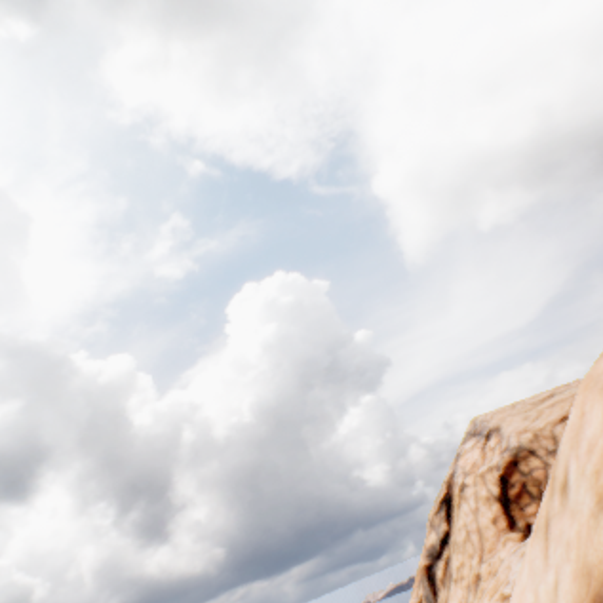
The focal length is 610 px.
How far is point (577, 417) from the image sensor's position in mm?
2162

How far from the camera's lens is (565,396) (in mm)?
19628

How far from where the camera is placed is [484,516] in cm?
1823

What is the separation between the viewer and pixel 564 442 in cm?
223

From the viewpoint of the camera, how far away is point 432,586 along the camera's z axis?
20.4 meters

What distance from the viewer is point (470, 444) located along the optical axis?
69.7 ft

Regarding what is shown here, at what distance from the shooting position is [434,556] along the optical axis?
20767 mm
